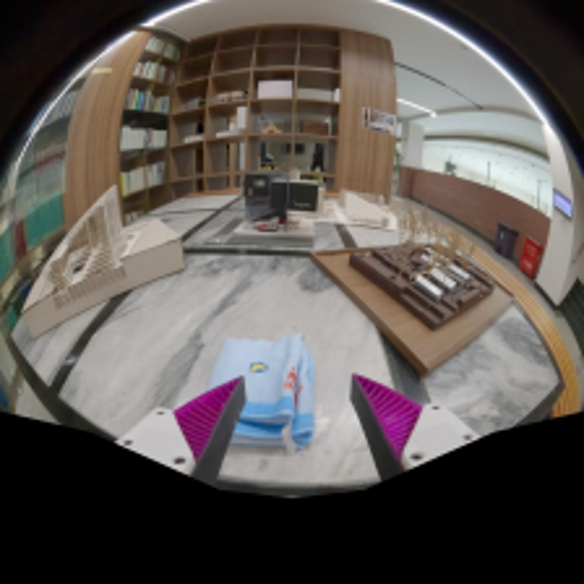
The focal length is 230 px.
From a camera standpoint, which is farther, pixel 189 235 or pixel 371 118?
pixel 371 118

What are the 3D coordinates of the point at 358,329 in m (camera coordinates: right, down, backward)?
(0.116, 0.067, -0.387)

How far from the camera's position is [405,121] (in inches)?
187.43

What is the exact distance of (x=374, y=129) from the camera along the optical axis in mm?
2104

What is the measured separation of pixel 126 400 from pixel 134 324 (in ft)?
0.59

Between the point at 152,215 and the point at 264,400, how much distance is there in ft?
4.59

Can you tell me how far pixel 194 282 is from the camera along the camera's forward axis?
50.0 cm

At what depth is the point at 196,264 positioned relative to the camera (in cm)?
58.0

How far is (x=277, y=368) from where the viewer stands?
270 mm

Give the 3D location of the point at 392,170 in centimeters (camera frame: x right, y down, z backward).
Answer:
(124.9, -150.9, -236.3)

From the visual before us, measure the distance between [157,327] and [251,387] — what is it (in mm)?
235

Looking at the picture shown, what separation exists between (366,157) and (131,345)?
2.88m

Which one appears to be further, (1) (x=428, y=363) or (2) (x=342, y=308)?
(2) (x=342, y=308)

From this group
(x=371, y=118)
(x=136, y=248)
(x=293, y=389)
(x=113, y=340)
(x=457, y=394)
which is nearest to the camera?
(x=293, y=389)

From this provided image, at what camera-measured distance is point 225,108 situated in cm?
214.7

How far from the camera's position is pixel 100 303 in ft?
1.33

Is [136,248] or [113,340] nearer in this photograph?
[113,340]

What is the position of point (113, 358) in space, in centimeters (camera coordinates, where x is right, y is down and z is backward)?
(-30.6, 11.4, -28.4)

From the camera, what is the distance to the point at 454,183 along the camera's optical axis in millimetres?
4066

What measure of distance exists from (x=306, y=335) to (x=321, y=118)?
370.1cm

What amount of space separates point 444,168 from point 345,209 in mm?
6354

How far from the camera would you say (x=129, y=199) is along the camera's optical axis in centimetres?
185.3

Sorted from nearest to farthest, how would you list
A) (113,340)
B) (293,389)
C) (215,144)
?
1. (293,389)
2. (113,340)
3. (215,144)
